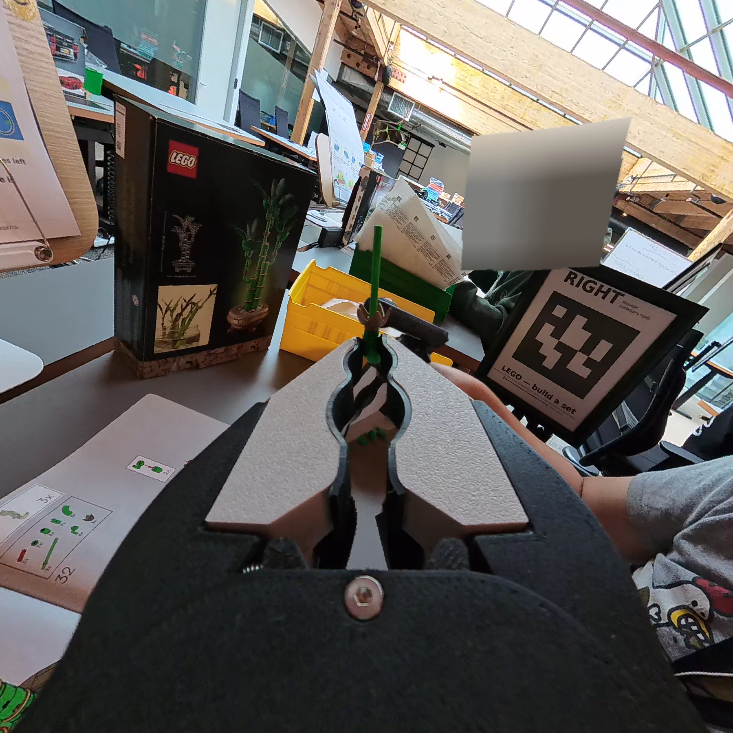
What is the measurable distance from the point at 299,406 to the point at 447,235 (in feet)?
2.456

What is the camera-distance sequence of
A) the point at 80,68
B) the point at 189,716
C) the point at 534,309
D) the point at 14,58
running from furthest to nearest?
the point at 80,68
the point at 534,309
the point at 14,58
the point at 189,716

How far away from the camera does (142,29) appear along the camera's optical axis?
4.022 m

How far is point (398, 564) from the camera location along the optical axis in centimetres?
31.9

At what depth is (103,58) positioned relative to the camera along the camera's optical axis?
234.8cm

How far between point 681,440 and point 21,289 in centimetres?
410.4

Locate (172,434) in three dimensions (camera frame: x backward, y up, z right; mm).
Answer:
(-345, -70, -199)

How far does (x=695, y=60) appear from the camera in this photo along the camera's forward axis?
4.623 m

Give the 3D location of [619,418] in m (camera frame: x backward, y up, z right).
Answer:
(-1.397, -0.224, 1.103)

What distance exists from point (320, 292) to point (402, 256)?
0.257 meters

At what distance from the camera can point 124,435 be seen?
0.324 metres

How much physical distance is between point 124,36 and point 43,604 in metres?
5.973

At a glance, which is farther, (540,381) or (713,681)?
(540,381)

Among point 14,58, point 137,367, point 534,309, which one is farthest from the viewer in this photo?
point 534,309

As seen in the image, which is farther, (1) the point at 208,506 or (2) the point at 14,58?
(2) the point at 14,58

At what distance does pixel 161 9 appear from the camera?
410.5 centimetres

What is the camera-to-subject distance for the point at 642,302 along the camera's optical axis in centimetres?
52.0

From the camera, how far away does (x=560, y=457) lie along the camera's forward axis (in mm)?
489

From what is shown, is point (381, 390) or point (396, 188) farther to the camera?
point (396, 188)

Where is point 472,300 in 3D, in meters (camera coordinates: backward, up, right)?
(-1.006, 0.206, 0.331)

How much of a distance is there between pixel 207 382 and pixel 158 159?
243mm

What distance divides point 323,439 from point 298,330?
45.3 centimetres

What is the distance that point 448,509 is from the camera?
0.066 m
